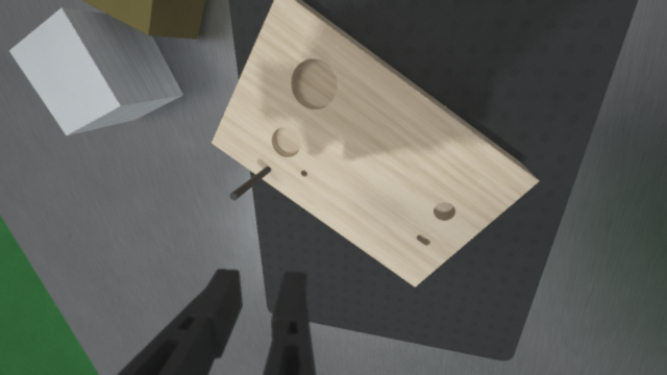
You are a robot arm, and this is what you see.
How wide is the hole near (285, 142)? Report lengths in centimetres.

2.1

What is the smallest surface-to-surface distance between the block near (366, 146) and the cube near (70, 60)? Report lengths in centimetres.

5.3

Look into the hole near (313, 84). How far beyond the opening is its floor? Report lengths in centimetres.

1.2

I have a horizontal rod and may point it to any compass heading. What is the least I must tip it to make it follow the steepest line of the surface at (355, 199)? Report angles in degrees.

0

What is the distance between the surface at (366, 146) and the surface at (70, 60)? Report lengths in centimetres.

19.6

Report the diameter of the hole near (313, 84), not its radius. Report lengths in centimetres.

3.0

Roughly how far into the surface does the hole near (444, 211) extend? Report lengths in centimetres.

1.1

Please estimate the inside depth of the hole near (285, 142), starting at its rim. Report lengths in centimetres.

0.9

